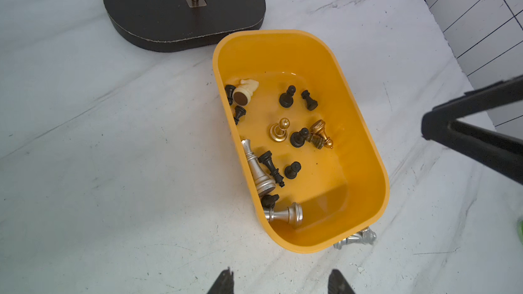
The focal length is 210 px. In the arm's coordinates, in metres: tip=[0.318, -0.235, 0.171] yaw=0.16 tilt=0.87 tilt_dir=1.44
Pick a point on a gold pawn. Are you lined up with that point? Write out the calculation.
Gold pawn: at (279, 127)
Spot straight below the gripper: (228, 257)
Offset right in the image: about 0.052 m
Offset up in the image: about 0.144 m
Image right, in the arm's axes = (cos(yaw), sin(yaw)) = (cos(0.16), sin(0.16)) = (0.987, 0.159)
Image up, in the arm's axes = (-sin(yaw), cos(yaw)) = (-0.159, 0.987)
Move = offset right * image right + offset up * image up = 0.052 * (0.987, 0.159) + 0.144 * (-0.159, 0.987) = (0.028, 0.150) m
New position = tip + move = (0.318, -0.235) + (0.028, 0.150) = (0.346, -0.085) m
Distance to move = sqrt(0.028^2 + 0.150^2) = 0.153 m
Lined up (within 0.02 m)? 0.153 >= 0.02, so no
